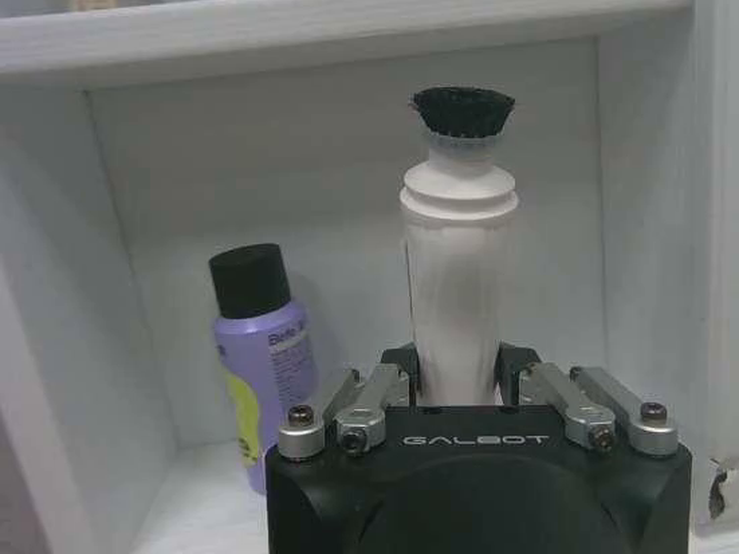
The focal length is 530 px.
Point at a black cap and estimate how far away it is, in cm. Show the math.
Pixel: (248, 275)
Edges: (215, 289), (285, 273)
Span in the image = √((285 − 215)² + (289 − 273)²) = 72 px
Actual span ≈ 3.3 cm
Distance from the camera = focal length × actual span / span in the image = 530 × 3.3 / 72 = 24.3 cm
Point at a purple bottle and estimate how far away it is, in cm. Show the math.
Pixel: (260, 326)
Edges: (226, 375), (311, 357)
Span in the image = √((311 − 226)² + (375 − 357)²) = 87 px
Actual span ≈ 4.0 cm
Distance from the camera = focal length × actual span / span in the image = 530 × 4.0 / 87 = 24.4 cm
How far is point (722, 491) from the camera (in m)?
0.231
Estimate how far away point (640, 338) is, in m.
0.285
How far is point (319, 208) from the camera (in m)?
0.293
